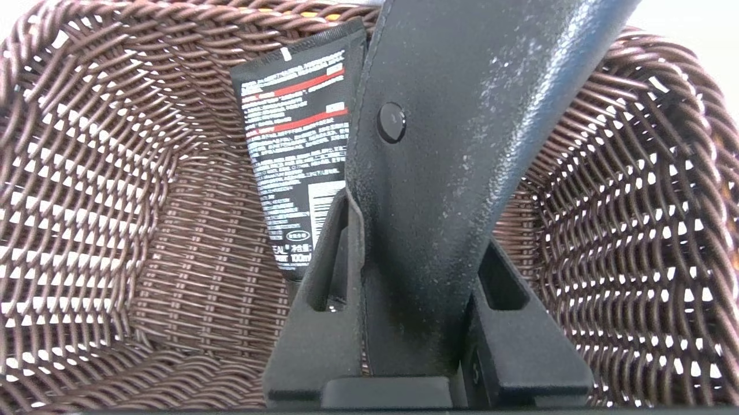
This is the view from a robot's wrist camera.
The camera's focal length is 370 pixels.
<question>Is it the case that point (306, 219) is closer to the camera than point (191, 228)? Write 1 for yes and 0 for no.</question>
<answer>1</answer>
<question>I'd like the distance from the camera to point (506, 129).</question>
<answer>2.5 inches</answer>
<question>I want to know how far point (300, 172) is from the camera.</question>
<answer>6.4 inches</answer>
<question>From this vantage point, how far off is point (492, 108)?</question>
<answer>2.5 inches</answer>
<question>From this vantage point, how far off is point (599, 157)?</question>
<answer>6.8 inches</answer>
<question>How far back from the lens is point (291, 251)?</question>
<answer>6.4 inches</answer>
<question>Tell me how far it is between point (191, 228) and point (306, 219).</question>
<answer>4.3 inches</answer>
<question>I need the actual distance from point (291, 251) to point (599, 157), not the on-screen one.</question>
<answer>5.9 inches</answer>
